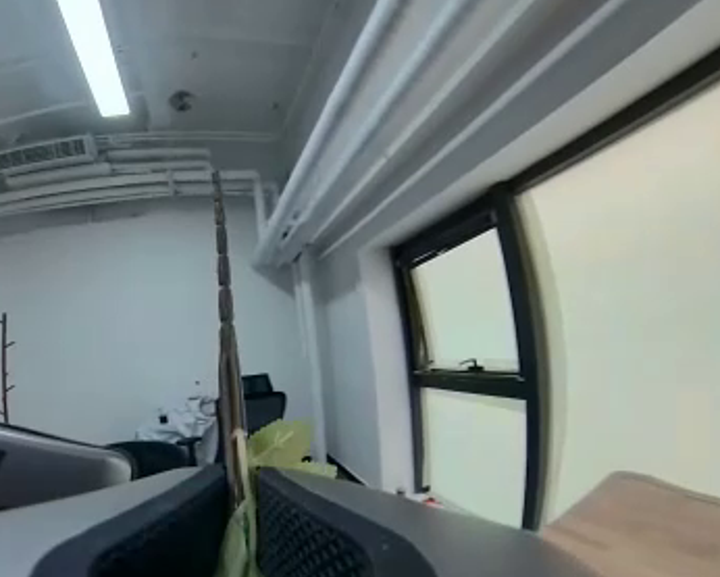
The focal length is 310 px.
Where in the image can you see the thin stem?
[221, 313]

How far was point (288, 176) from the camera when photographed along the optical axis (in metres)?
2.739

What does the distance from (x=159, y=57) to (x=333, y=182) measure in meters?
1.547

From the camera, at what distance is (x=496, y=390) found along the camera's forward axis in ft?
5.104

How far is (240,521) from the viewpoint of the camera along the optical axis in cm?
8.5

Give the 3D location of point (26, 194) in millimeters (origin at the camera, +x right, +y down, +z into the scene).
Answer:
(-2574, -864, 1552)

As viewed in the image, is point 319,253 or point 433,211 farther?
point 319,253

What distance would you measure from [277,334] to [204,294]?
75.0 centimetres

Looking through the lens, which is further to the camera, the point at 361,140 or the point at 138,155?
the point at 138,155

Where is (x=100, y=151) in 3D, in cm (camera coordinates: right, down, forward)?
(-199.9, -121.2, 188.5)

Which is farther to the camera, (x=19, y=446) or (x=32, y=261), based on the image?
(x=32, y=261)

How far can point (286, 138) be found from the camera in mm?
2710

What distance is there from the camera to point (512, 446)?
4.803 ft

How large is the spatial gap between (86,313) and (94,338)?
24.1 centimetres

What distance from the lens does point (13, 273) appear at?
1.666m

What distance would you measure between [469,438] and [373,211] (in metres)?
1.402

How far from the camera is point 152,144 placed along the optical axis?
215.7cm

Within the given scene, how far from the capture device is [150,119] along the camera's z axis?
2041 mm
